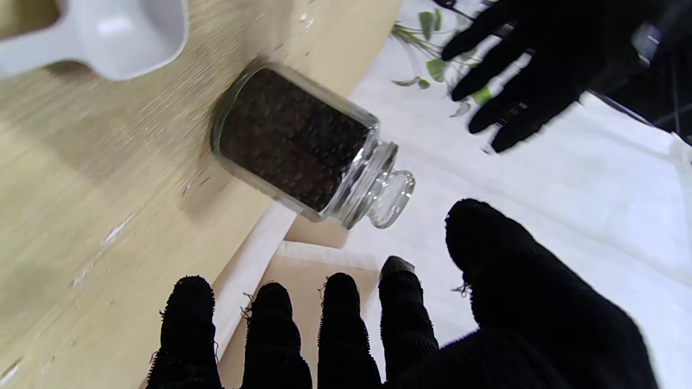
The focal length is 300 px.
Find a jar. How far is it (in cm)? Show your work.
Position in the image: (296, 142)
Opposite edges: (223, 97), (404, 205)
Apparent size = √((404 - 223)² + (205 - 97)²) = 211 px
Physical size ≈ 18.1 cm
Depth = focal length · physical size / apparent size = 300 · 18.1 / 211 = 25.7 cm
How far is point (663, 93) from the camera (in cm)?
303.4
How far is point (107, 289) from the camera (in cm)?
23.3
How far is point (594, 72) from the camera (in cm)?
17.6
